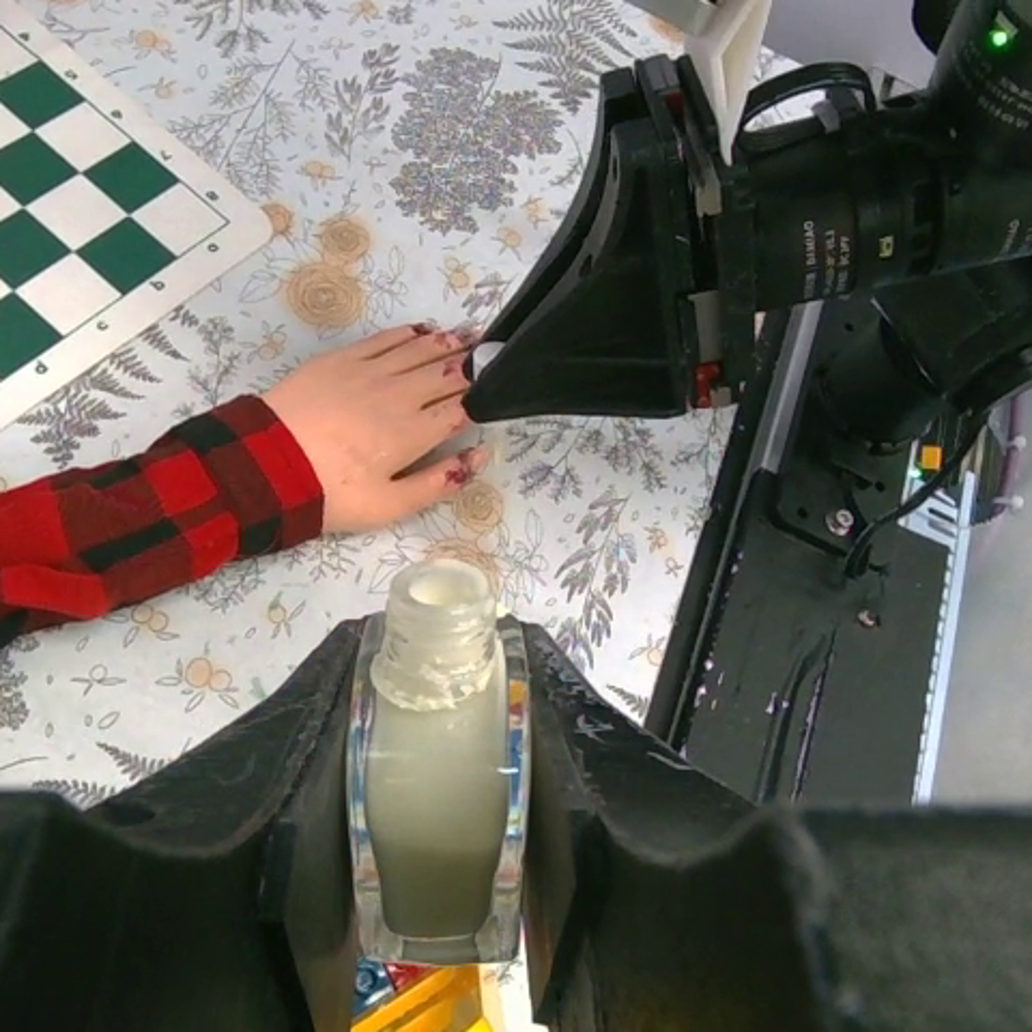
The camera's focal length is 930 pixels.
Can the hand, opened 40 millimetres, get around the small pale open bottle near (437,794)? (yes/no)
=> yes
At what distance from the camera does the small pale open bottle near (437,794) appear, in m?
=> Roughly 0.100 metres from the viewpoint.
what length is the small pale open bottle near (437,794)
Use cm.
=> 4.7 centimetres, roughly.
